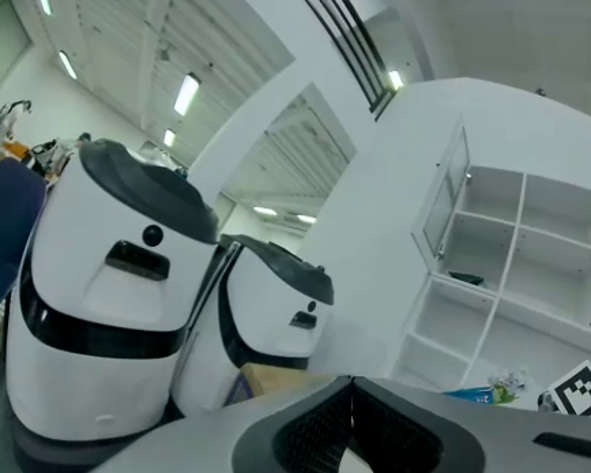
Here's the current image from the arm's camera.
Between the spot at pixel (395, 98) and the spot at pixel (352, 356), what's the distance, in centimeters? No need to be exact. My estimate is 269 cm.
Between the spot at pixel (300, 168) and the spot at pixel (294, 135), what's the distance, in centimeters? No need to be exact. My estimate is 69 cm.
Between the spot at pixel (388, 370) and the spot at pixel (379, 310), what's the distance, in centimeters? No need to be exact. My estimate is 41 cm.
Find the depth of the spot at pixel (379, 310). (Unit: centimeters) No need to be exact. About 99 cm.
